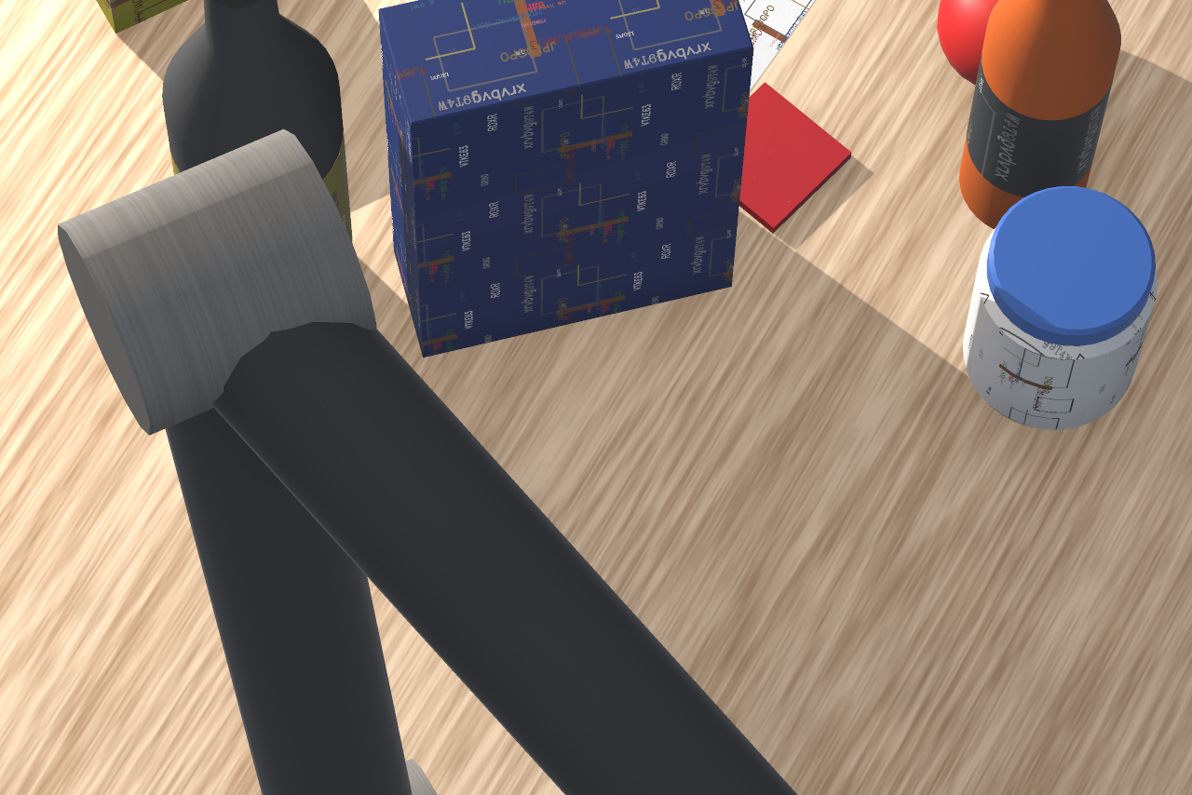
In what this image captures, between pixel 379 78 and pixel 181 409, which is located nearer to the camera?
pixel 181 409

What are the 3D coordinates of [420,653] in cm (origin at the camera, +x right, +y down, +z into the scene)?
(-7.9, 11.5, 198.8)

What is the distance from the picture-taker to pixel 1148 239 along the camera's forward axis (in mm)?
1966

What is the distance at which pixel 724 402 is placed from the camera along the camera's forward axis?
2.041 m

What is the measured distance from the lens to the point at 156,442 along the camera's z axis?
202.9 cm

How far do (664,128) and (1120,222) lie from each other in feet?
0.712

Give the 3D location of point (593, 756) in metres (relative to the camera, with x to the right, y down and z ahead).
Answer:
(-0.001, 0.112, 1.386)

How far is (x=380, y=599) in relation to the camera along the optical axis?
1.998 meters

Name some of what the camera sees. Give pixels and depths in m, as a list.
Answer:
- box (561, 158): 1.904 m
- jar (1060, 308): 1.950 m

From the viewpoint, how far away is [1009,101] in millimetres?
1973

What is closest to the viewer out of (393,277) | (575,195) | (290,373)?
(290,373)

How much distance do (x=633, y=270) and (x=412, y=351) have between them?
0.368 feet

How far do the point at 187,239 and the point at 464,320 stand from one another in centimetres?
66.0

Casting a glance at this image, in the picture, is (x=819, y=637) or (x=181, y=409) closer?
(x=181, y=409)

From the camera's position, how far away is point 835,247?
81.72 inches

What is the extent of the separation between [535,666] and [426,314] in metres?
0.639

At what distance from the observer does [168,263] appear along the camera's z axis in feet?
4.473

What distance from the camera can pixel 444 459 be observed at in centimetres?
138.4
